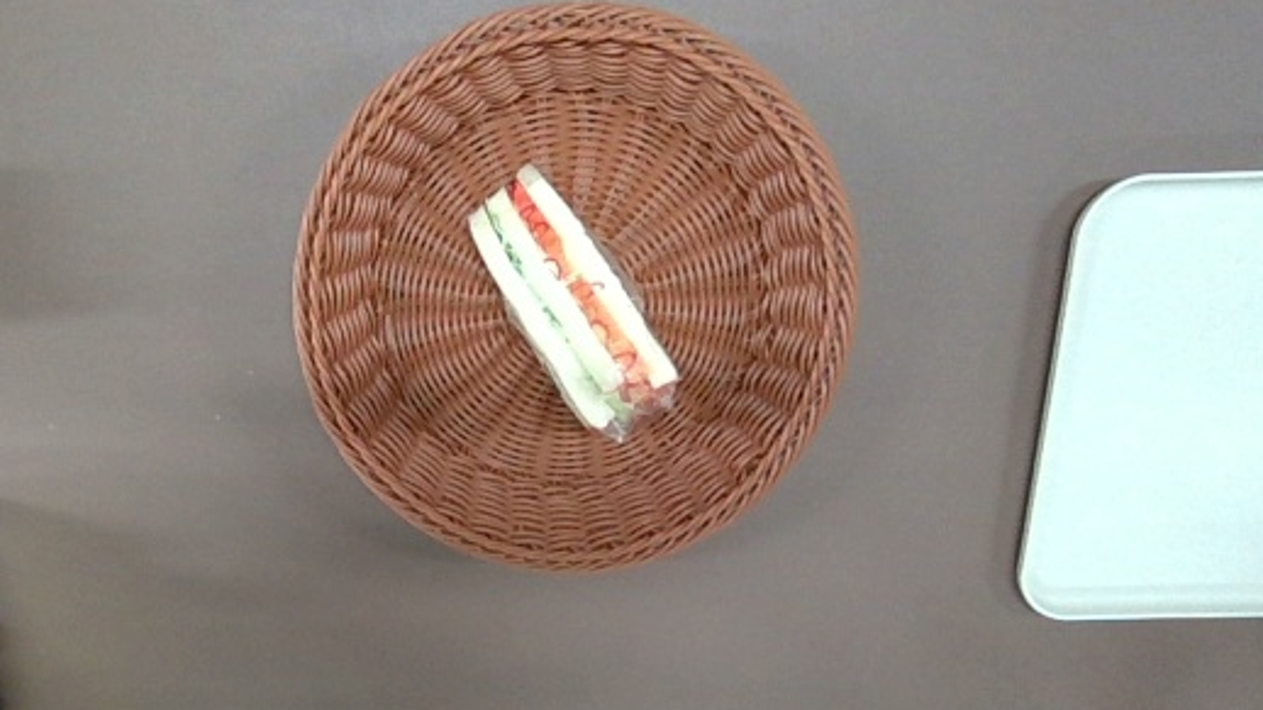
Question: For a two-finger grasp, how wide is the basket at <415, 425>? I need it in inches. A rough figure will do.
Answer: 11

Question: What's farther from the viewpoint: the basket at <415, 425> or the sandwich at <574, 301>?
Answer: basket

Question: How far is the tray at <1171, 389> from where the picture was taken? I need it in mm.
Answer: 550

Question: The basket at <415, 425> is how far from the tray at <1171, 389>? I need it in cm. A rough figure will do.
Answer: 44

